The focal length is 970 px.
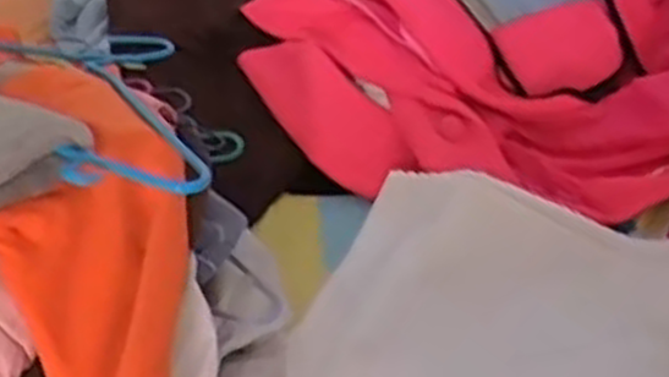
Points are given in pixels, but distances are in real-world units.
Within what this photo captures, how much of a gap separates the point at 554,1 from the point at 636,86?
266 millimetres

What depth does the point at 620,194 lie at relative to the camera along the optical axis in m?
0.863

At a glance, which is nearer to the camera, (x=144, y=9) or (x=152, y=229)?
(x=152, y=229)

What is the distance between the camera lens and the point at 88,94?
25.45 inches

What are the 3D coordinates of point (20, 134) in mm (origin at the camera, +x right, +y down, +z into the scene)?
(-179, -31, 541)

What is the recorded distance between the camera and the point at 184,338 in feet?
1.945

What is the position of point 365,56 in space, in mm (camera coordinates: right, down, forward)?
(31, -135, 989)

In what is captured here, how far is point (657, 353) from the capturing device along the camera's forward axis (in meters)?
0.692

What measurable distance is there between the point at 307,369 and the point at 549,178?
0.991 ft

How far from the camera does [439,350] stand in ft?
2.287

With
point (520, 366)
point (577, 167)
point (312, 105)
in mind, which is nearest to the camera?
point (520, 366)

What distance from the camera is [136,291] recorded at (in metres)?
0.577

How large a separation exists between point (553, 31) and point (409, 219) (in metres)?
0.355

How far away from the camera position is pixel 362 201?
34.99 inches

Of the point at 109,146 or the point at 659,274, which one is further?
the point at 659,274

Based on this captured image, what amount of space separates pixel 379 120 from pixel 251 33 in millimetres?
202

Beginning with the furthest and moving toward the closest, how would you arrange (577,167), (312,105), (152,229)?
(312,105) → (577,167) → (152,229)

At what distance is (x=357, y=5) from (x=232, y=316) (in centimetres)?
47.5

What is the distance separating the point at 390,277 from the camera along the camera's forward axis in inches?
29.76

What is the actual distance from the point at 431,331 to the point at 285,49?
41.5 centimetres

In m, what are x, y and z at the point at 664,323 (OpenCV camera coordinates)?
(0.235, 0.095, 0.711)

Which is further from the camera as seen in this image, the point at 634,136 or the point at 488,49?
the point at 488,49

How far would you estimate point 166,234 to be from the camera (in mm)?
603
